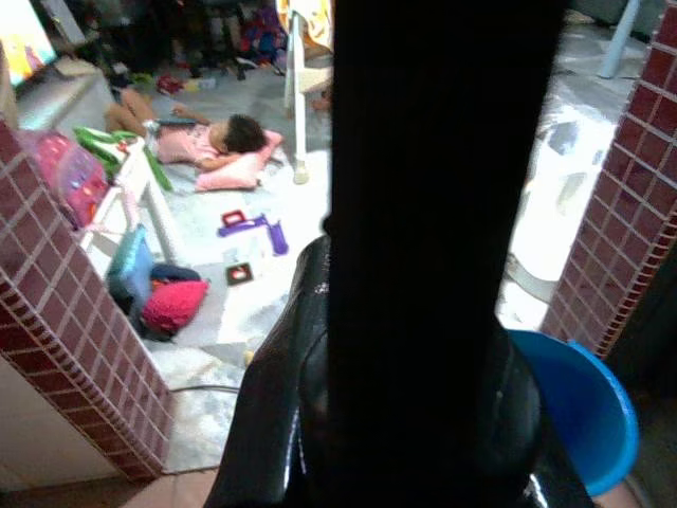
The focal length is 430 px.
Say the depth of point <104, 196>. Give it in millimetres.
872
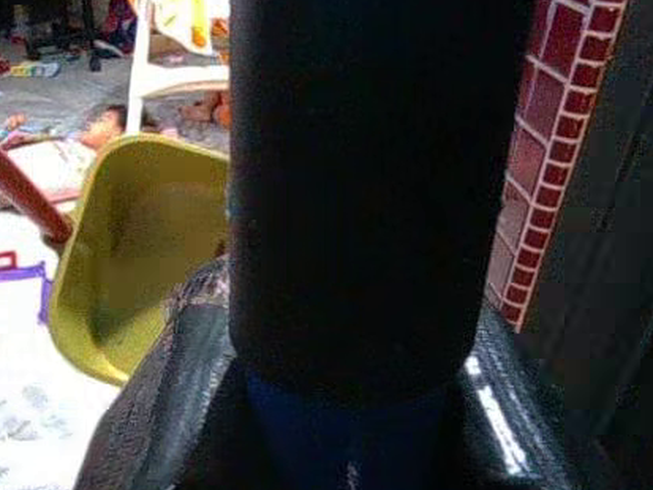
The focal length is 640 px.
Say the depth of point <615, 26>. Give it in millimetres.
470
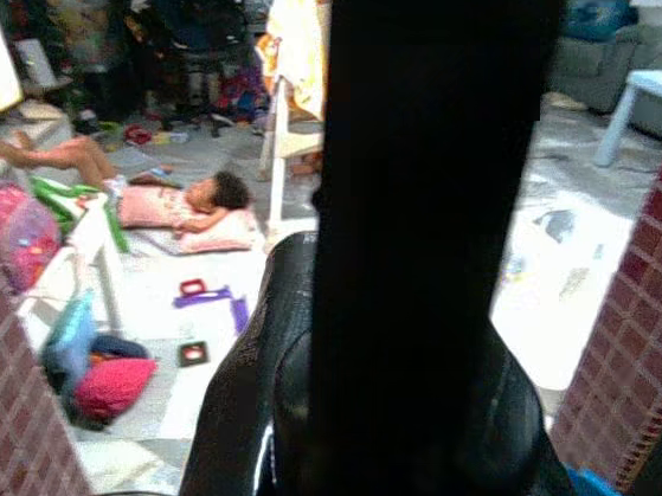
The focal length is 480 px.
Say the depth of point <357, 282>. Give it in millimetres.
54
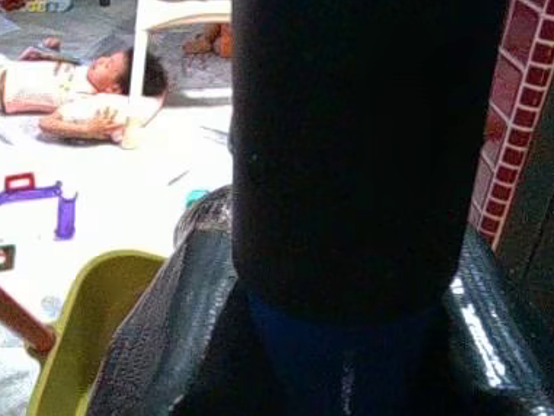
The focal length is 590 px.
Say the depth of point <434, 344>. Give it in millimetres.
64
